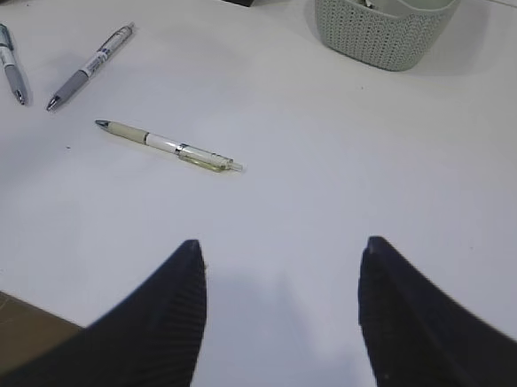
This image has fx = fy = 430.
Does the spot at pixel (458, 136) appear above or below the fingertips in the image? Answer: above
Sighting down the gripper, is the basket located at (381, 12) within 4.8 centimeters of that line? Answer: no
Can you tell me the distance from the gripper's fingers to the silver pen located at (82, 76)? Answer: 40.4 centimeters
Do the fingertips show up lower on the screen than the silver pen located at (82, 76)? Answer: yes
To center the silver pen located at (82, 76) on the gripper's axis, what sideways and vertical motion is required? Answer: left 19.8 centimeters, then down 3.6 centimeters
